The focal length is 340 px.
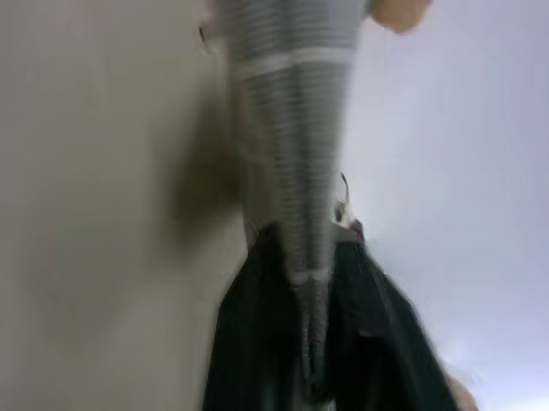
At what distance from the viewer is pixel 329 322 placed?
62 mm

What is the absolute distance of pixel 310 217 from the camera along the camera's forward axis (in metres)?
0.062

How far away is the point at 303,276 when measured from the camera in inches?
2.48

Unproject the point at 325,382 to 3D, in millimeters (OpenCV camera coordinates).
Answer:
(10, 34, 66)

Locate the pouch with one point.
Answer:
(292, 128)

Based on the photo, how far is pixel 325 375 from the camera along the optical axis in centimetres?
6.5

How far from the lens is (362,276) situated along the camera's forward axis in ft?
0.204

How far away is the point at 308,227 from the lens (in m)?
0.062

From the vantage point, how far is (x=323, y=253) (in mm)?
63

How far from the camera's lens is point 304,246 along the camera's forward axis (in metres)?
0.063
